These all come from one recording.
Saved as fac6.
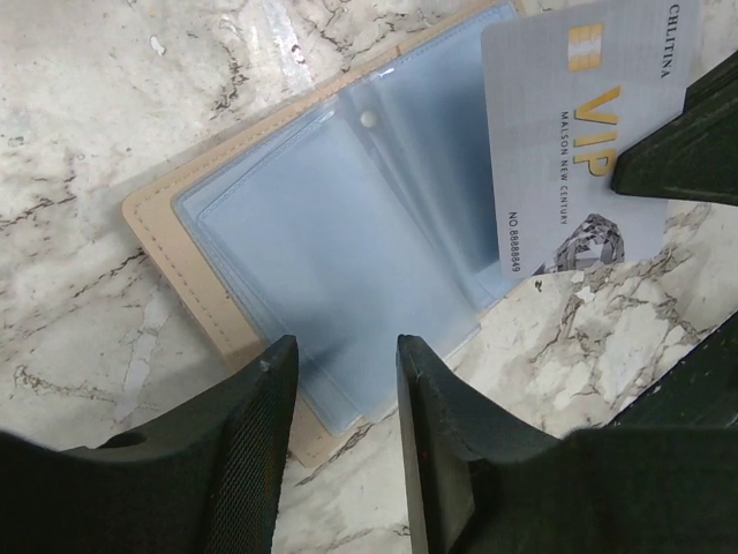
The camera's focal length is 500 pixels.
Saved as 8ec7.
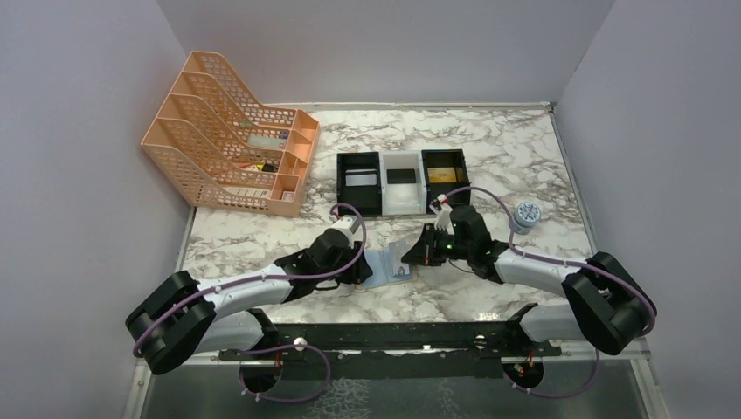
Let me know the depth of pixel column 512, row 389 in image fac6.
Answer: about 217 mm
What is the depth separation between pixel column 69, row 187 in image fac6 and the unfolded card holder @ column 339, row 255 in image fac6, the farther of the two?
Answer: about 32 mm
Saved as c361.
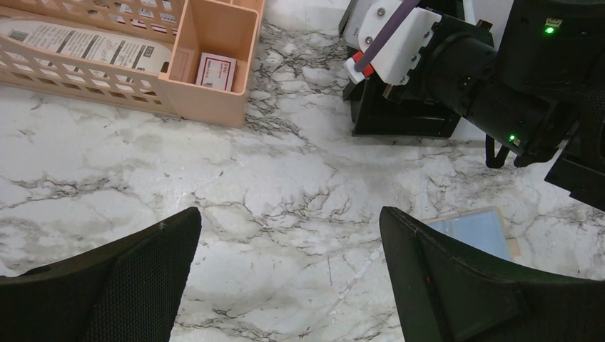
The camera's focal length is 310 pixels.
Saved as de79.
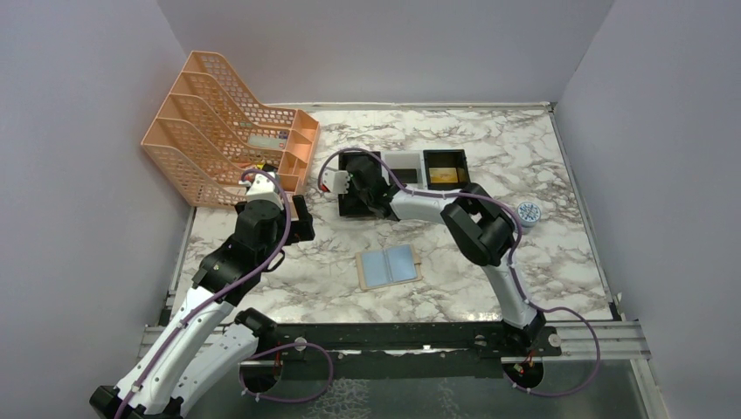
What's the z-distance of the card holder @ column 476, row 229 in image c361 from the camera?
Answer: about 358 mm
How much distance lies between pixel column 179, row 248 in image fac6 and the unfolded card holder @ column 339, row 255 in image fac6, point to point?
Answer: about 49 mm
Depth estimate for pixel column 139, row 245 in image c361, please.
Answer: about 94 mm
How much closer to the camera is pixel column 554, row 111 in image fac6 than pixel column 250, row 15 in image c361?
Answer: 136 mm
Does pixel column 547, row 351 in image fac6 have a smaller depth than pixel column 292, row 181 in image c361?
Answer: yes
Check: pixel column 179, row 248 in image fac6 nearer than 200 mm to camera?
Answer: yes
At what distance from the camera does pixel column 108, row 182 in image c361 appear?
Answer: about 307 mm
